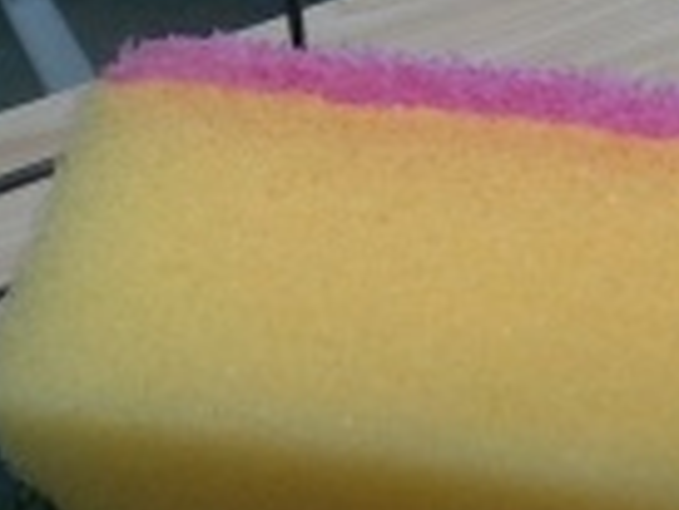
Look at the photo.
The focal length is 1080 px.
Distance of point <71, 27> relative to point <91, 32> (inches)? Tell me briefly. Point <91, 32> and point <71, 27> are 1.5 in apart.
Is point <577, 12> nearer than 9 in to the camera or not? No
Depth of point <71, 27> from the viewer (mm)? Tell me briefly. The distance from the camera to point <71, 27> is 1718 mm.
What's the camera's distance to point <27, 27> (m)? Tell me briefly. The camera sees point <27, 27> at a depth of 1.619 m.
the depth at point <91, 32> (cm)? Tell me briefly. The distance between the lens and point <91, 32> is 170.1 cm.
